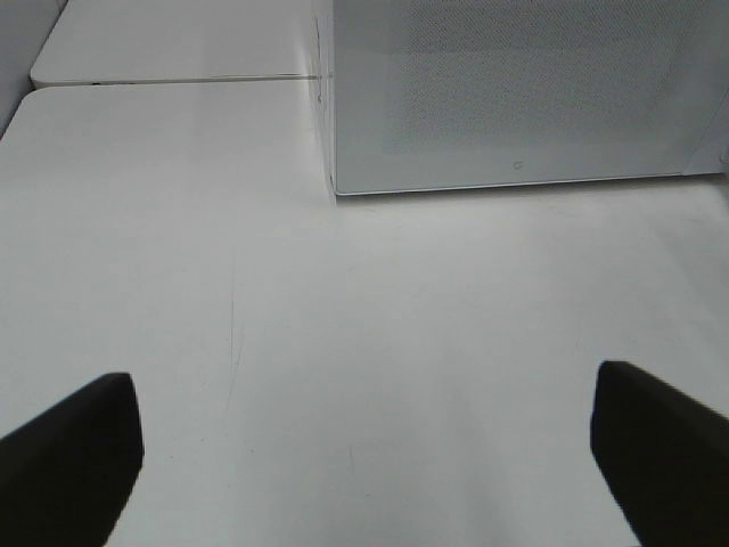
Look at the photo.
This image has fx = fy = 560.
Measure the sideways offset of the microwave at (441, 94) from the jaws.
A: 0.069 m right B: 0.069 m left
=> A
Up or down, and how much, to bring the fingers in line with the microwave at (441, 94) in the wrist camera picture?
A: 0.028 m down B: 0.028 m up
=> B
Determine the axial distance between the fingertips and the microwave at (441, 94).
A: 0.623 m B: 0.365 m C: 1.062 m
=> B
